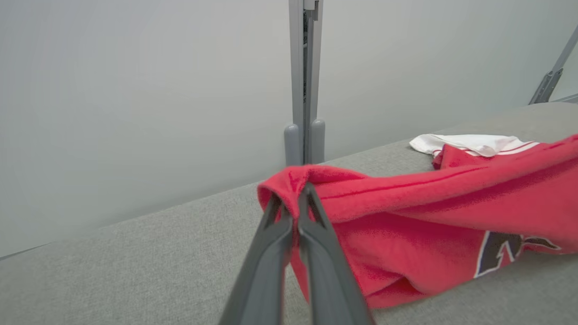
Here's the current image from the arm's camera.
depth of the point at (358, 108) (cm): 67.7
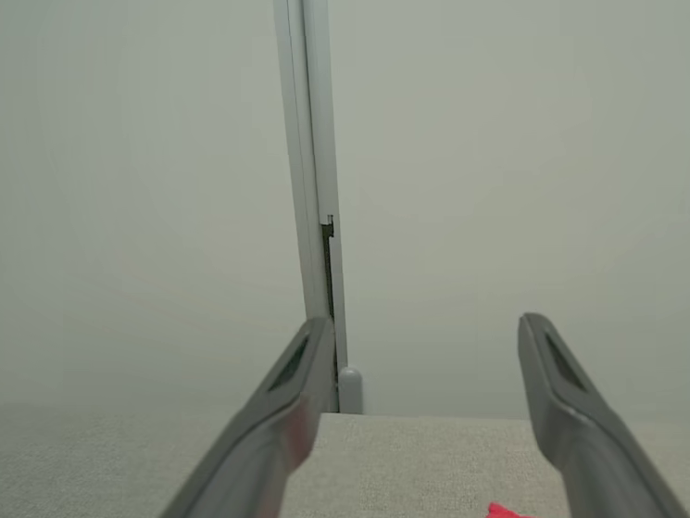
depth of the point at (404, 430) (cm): 41.9
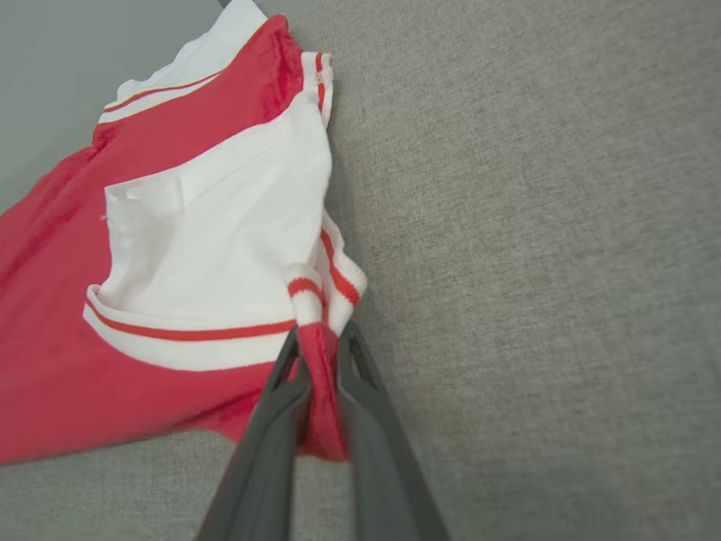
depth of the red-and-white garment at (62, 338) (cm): 17.5
